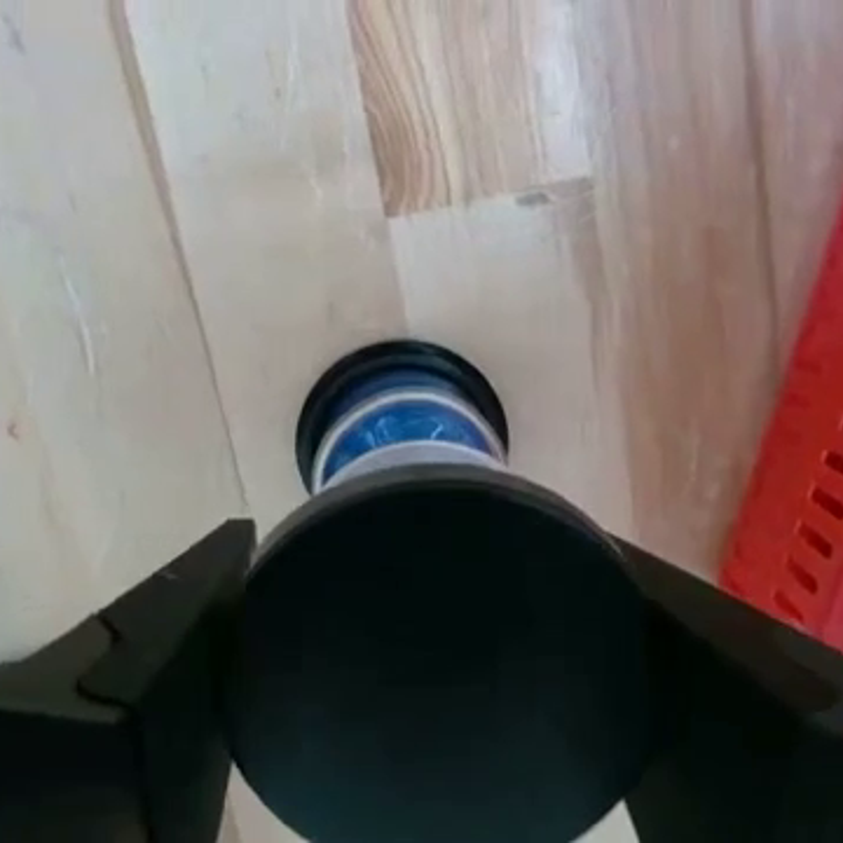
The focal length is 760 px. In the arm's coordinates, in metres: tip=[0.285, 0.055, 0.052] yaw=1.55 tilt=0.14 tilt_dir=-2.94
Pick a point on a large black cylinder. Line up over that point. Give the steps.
Large black cylinder: at (434, 645)
Going straight down, the gripper lands at: (415, 557)
Gap right in the image ≈ 0.000 m
Gap up in the image ≈ 0.006 m (measured in the arm's xy plane; from this camera angle, the point appears below the landing spot)
Image right, in the arm's axes = (cos(yaw), sin(yaw)) = (cos(1.55), sin(1.55)) = (0.021, 1.000)
Image up, in the arm's axes = (-sin(yaw), cos(yaw)) = (-1.000, 0.021)
Move = gap right × image right + gap up × image up = 0.000 × (0.021, 1.000) + 0.006 × (-1.000, 0.021) = (-0.006, 0.000) m
Target = tip + move = (0.285, 0.055) + (-0.006, 0.000) = (0.279, 0.055) m
Length of the move = √((-0.006)² + 0.000²) = 0.006 m
Already lined up (within 0.02 m)? 0.006 < 0.02, so yes
